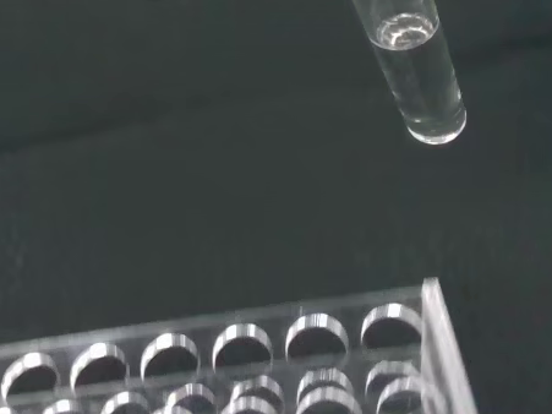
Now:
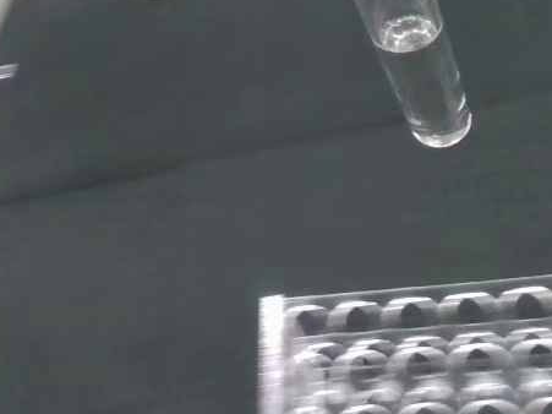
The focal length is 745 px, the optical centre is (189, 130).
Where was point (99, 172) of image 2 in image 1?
out of view
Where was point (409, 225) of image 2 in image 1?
[10, 263]
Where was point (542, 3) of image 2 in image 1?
[204, 14]
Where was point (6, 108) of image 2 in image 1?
out of view
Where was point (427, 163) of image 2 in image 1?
[49, 189]
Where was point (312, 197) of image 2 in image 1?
out of view
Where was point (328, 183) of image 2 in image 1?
out of view
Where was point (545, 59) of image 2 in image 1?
[192, 74]
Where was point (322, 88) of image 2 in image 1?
out of view
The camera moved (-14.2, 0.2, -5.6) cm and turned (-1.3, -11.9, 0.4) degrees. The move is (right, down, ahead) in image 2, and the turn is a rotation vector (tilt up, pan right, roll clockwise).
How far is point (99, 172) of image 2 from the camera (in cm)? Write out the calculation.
Match in image 1: out of view, so can't triangulate
Depth by eye ≈ 58.5 cm
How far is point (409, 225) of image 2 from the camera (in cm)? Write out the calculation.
Match in image 1: (10, 263)
Lens distortion: small
With the camera's turn undone = (10, 263) rotated by (1.3, 11.9, -0.4) degrees = (169, 243)
Disparity in x = 169 − 409 = -240 px
Pixels from centre = 169 − 189 = -20 px
Depth = (focal length × move right − pixels from centre × move ahead) / disparity = (745 × (-14.2) − (-20) × (-5.6)) / (-240) = (-10579 − 112) / (-240) = -10691 / (-240) = 44.5 cm
